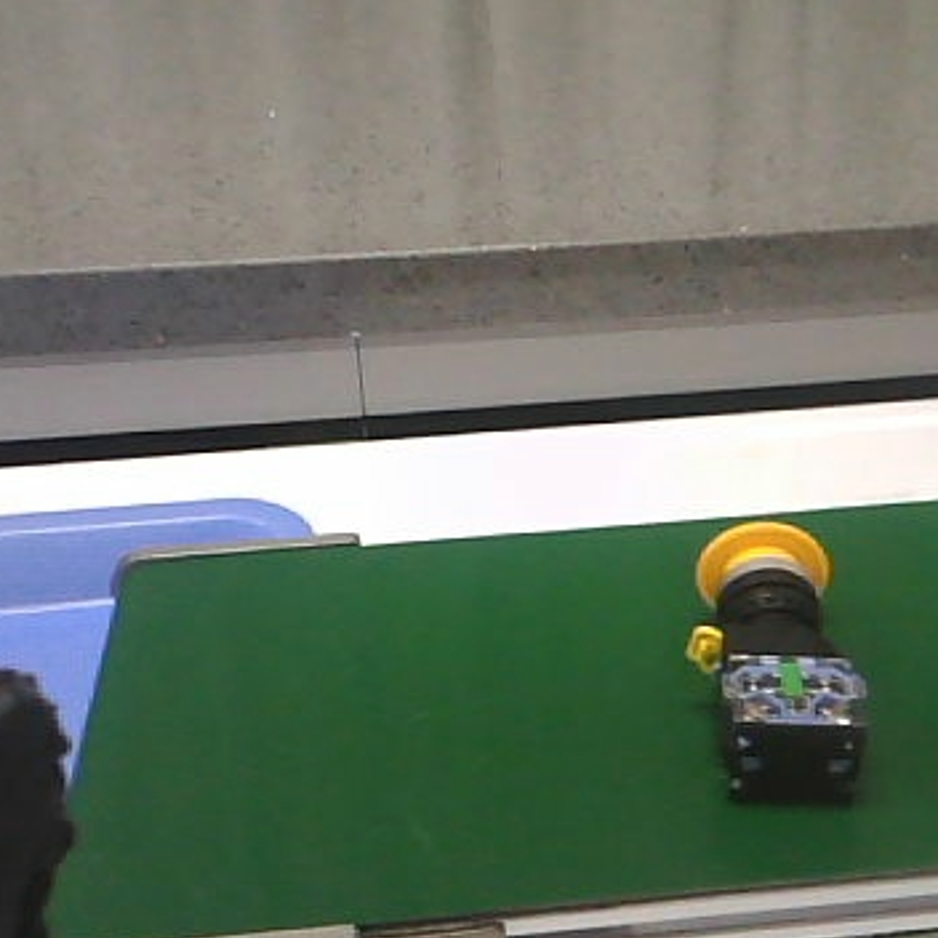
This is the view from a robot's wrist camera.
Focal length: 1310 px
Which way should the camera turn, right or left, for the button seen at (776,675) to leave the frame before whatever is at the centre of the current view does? left
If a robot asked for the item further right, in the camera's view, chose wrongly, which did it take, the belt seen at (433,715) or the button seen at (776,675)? the belt
